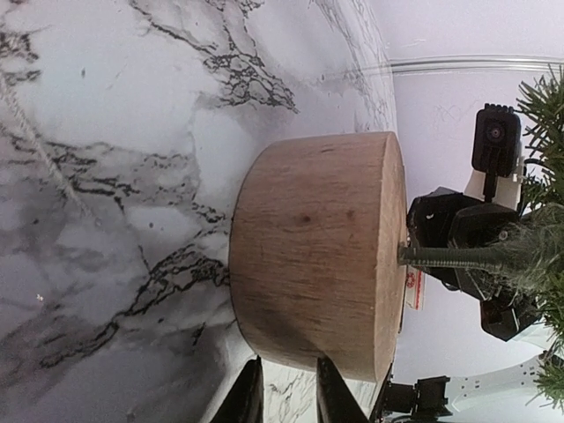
Tell me the distance from the camera to the spot at pixel (179, 111). Tell me briefly.

Close to 3.0 inches.

Distance from the spot at pixel (189, 293) to the spot at pixel (132, 335)? Tell me briefly.

roughly 0.9 inches

I wonder if the spot at pixel (500, 148) is further away from the camera than the spot at pixel (287, 375).

yes

Which is the more faraway one, the spot at pixel (419, 51) or the spot at pixel (189, 293)? Tell me briefly.

The spot at pixel (419, 51) is further away.

